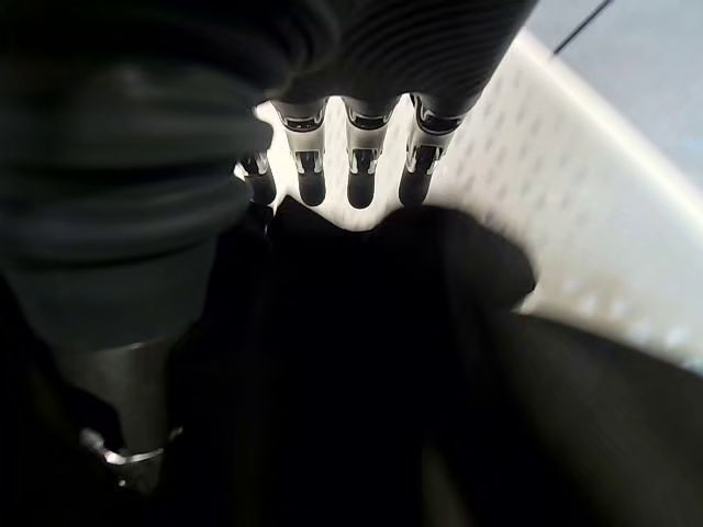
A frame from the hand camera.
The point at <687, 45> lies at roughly 13.2 inches from the camera.
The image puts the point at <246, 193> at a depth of 2.6 inches.
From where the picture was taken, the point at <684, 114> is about 13.5 inches away.
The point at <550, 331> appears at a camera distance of 4.6 inches.
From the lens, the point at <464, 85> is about 3.2 inches away.
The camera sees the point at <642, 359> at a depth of 4.3 inches.
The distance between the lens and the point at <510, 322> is 4.6 inches.
